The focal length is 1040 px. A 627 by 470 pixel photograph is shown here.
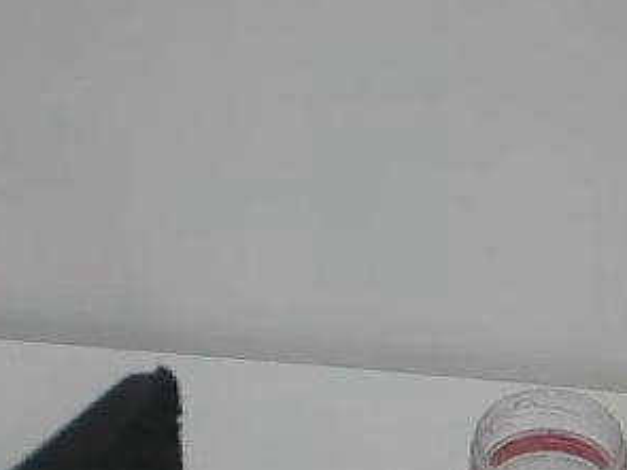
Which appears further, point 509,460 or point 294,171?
point 294,171

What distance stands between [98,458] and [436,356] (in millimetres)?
494

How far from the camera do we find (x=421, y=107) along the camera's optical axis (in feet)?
1.646

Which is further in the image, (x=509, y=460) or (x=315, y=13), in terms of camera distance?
(x=315, y=13)

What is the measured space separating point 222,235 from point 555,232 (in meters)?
0.179

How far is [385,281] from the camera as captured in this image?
1.844ft

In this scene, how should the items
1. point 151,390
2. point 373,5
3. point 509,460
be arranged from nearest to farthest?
point 151,390
point 509,460
point 373,5

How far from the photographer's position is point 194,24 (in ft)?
1.670

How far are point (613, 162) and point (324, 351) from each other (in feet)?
0.663

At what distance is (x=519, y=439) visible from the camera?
19.2 cm

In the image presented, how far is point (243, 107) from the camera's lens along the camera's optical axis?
0.527 m

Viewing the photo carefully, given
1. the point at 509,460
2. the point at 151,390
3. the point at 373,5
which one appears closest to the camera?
the point at 151,390

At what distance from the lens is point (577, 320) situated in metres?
0.544

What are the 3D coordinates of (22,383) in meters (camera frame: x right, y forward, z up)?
(-0.152, 0.586, -0.078)

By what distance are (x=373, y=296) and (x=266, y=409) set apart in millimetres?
81

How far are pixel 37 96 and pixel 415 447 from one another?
0.261m

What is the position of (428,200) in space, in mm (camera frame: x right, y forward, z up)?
(58, 528, 17)

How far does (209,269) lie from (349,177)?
0.104 m

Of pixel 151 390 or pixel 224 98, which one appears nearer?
pixel 151 390

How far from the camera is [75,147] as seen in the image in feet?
1.856

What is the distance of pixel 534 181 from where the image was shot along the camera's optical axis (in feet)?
1.665

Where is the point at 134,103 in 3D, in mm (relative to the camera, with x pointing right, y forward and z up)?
(-89, 542, 67)

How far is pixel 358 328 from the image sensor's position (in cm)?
58.3
